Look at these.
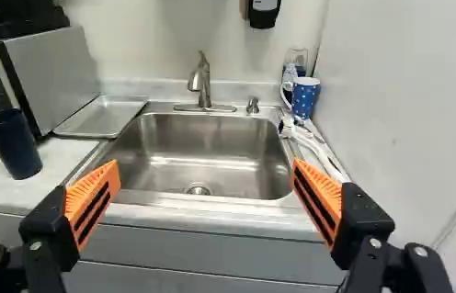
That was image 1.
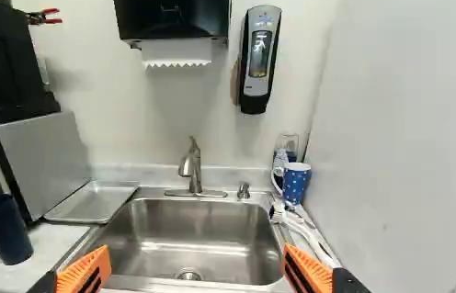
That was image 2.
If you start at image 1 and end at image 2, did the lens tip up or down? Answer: up
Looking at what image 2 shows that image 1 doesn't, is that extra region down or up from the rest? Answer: up
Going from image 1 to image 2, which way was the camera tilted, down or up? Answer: up
